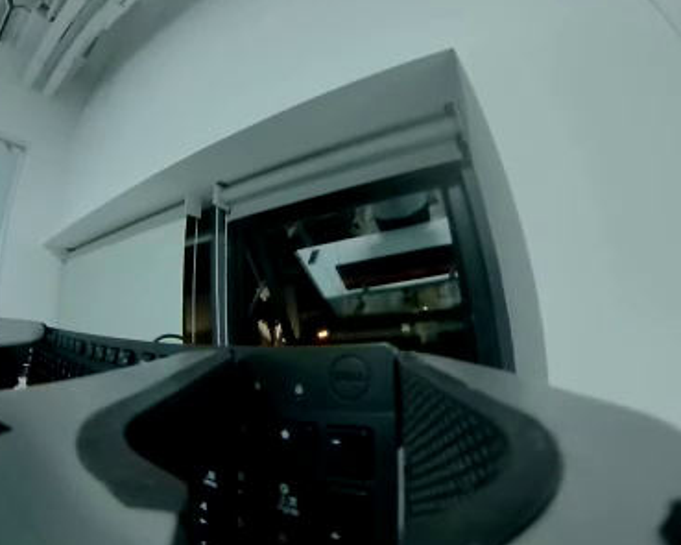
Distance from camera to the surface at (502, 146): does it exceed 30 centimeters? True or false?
true

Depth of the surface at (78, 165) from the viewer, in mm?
1048 millimeters

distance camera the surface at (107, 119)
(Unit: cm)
96.1 centimeters

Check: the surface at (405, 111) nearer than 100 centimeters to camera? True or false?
true

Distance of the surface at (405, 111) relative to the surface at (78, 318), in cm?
170.2 centimeters

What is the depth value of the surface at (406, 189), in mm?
701 millimeters

